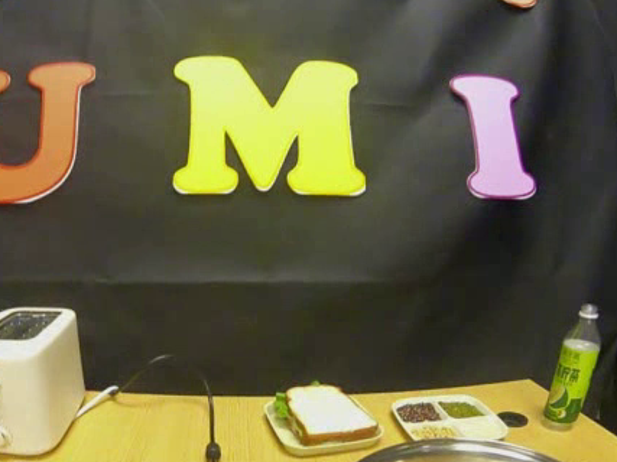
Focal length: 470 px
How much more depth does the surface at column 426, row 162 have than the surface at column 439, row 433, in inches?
approx. 13.4 in
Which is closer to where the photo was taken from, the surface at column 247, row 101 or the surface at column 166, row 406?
the surface at column 166, row 406
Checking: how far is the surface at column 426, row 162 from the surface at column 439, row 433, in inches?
approx. 21.8 in
